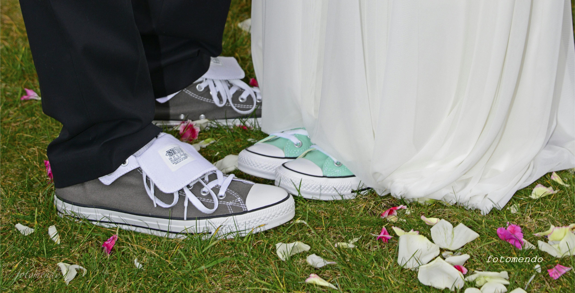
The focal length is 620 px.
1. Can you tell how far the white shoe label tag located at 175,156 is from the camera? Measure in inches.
29 inches
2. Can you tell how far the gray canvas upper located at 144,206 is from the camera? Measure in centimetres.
74 centimetres
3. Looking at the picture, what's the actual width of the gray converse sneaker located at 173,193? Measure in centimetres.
11 centimetres
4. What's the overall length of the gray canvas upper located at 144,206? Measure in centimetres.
22 centimetres
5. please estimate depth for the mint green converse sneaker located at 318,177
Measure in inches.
31 inches
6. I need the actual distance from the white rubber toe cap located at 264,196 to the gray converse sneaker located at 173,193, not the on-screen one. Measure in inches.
4 inches
